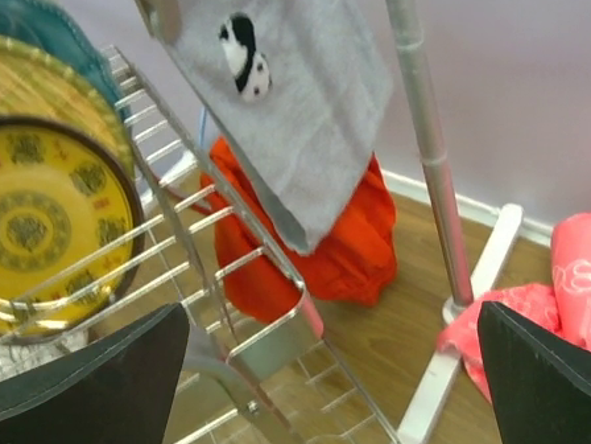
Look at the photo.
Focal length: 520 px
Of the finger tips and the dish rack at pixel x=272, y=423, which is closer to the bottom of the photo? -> The dish rack at pixel x=272, y=423 is nearer the bottom of the photo than the finger tips.
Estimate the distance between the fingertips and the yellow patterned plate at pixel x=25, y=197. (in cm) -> It measures 29.8 centimeters.
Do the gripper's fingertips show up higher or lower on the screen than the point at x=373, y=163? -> In the picture, the gripper's fingertips appear lower than the point at x=373, y=163.
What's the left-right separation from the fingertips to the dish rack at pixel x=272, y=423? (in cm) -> 3.0 centimeters left, more or less.
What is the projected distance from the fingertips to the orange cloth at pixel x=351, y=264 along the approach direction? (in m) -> Roughly 0.275 meters ahead of the tips.
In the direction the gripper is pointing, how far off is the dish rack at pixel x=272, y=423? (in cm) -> Looks like 1.0 centimeters.
